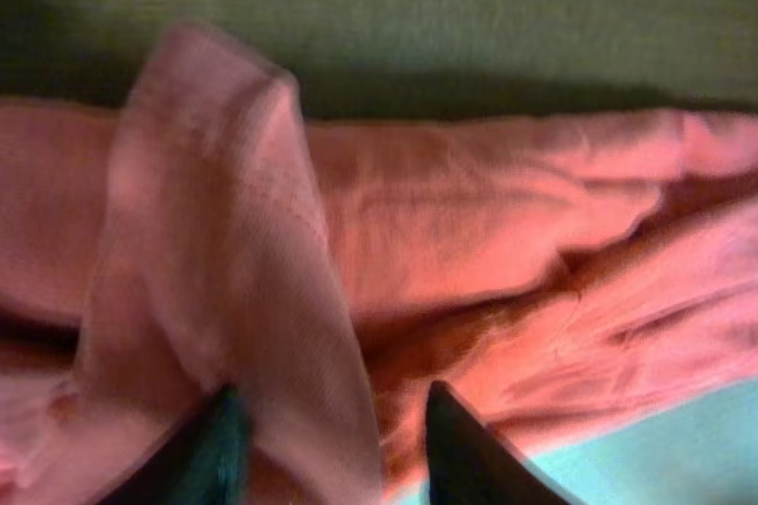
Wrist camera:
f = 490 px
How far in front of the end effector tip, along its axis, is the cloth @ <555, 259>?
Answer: 9 cm.
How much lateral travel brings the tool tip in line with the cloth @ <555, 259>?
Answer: 8 cm right.
